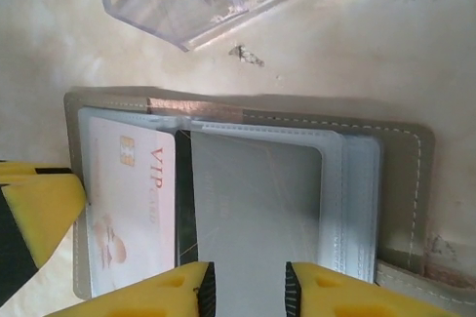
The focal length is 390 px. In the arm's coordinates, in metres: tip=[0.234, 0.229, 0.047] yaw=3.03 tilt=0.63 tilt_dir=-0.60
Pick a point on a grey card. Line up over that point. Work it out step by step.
Grey card: pixel (253, 210)
Going straight down, the gripper lands at: (301, 238)
Error right in the picture ≈ -0.018 m
Error up in the picture ≈ 0.005 m
Picture right, in the arm's axes = (cos(yaw), sin(yaw)) = (cos(3.03), sin(3.03)) = (-0.994, 0.111)
Picture up, in the arm's axes = (-sin(yaw), cos(yaw)) = (-0.111, -0.994)
Move = error right × picture right + error up × picture up = -0.018 × (-0.994, 0.111) + 0.005 × (-0.111, -0.994) = (0.017, -0.007) m
Goal = tip + move = (0.234, 0.229) + (0.017, -0.007) = (0.251, 0.222) m
Length of the move = √(0.017² + (-0.007)²) = 0.018 m
Lined up before the move (within 0.02 m)? 0.018 < 0.02, so yes
